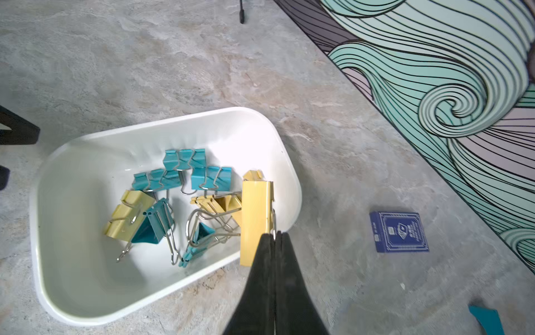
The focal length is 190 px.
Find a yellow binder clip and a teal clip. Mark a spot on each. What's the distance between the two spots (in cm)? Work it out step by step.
Yellow binder clip: pixel (257, 190), depth ≈ 12.6 cm
Teal clip: pixel (212, 178), depth ≈ 25.5 cm
Offset across the image ≈ 7.1 cm
Depth offset = 25.5 − 12.6 = 12.9 cm
Distance = √(offset across the image² + depth offset²) = √(7.1² + 12.9²) = 14.7 cm
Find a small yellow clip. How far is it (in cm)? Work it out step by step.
Pixel: (123, 225)
Edges: (115, 208), (141, 223)
Size in pixels = √((141 − 115)² + (223 − 208)²) = 30 px
Actual size ≈ 3.2 cm
Distance = focal length × actual size ÷ size in pixels = 190 × 3.2 ÷ 30 = 20.3 cm
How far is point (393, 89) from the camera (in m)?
0.41
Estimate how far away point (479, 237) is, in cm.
38.1
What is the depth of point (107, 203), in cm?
22.9
